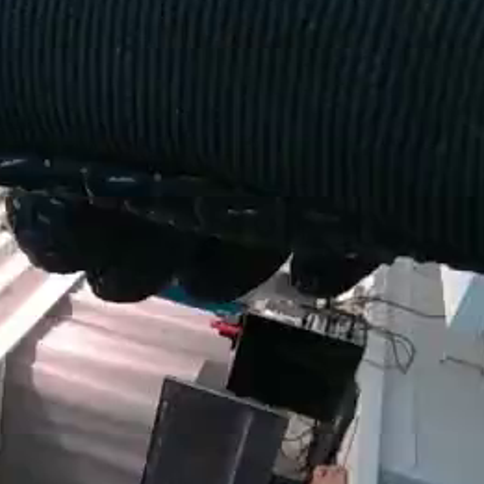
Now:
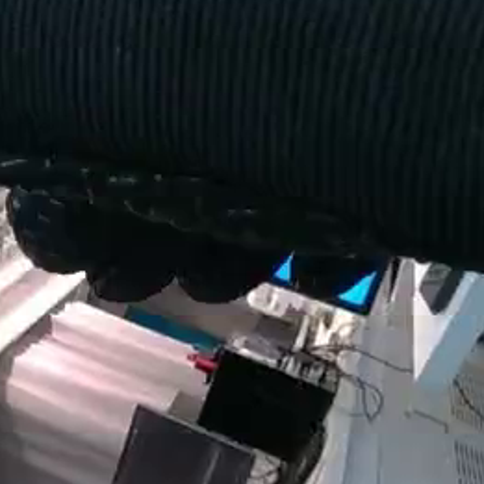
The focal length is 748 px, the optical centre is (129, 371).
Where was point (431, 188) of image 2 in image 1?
on the gripper
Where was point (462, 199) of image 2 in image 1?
on the gripper
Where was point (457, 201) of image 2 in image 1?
on the gripper
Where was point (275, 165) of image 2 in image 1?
on the gripper
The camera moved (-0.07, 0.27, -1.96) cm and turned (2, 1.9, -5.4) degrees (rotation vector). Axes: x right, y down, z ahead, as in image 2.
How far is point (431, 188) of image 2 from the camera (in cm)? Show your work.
In image 1: it moves with the camera, so can't triangulate
Depth by eye ≈ 5.8 cm
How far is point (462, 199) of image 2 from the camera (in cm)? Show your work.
In image 1: it moves with the camera, so can't triangulate
Depth by eye ≈ 5.8 cm
